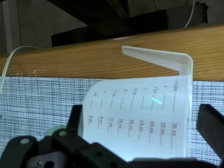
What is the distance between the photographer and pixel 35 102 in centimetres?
37.4

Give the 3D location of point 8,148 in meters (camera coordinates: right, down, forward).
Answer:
(-0.049, 0.030, 0.098)

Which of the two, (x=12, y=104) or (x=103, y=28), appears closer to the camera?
(x=12, y=104)

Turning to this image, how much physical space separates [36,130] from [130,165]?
1.082 feet

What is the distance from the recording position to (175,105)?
0.674 feet

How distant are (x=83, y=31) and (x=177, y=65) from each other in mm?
684

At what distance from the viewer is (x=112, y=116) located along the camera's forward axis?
0.744 feet

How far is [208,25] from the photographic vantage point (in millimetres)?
302

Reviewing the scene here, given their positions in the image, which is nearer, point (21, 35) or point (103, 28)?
point (103, 28)

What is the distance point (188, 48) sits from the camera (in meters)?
0.307

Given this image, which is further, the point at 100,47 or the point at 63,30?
the point at 63,30

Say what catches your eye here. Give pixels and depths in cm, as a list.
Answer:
- jar [135, 115]: 21.7 cm

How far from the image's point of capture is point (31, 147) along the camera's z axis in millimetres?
100

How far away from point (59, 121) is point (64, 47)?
12.5cm

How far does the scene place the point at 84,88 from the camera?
34.8 centimetres

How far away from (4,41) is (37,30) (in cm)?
17.9

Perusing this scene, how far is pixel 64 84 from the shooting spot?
0.356 m

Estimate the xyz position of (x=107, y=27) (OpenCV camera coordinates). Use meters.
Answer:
(-0.017, -0.178, 0.675)
